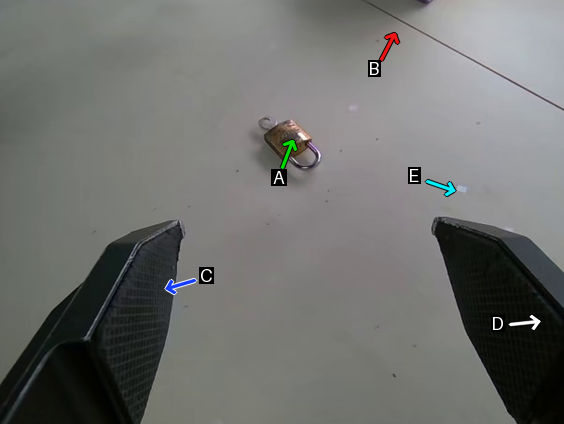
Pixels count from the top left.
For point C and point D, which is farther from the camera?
point C

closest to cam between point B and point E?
point E

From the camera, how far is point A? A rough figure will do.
approximately 25 cm

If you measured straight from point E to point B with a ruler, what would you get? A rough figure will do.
approximately 17 cm

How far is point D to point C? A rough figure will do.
approximately 8 cm

